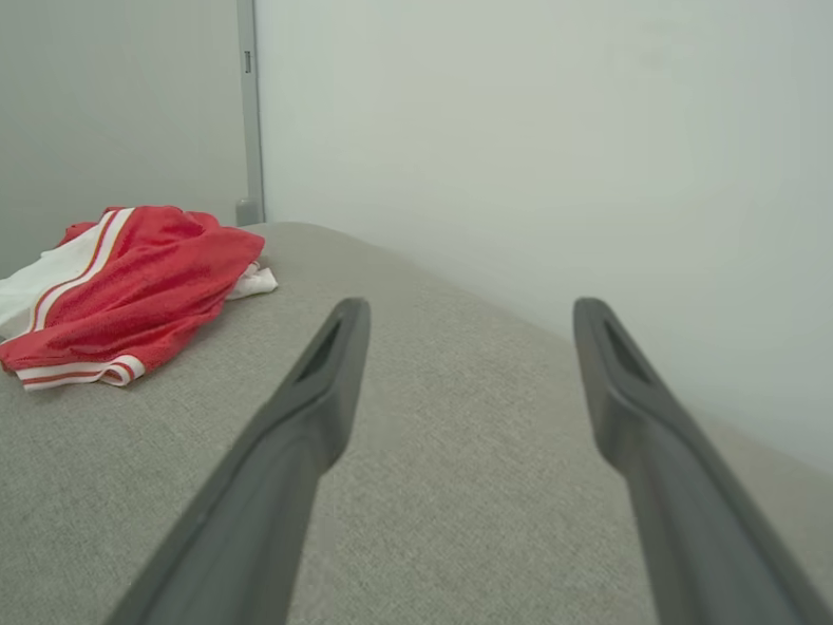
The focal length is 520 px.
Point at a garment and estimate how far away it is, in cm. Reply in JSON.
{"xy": [95, 314], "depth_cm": 34.8}
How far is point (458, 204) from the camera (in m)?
0.725
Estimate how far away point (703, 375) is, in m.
0.569
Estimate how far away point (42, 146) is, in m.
0.718
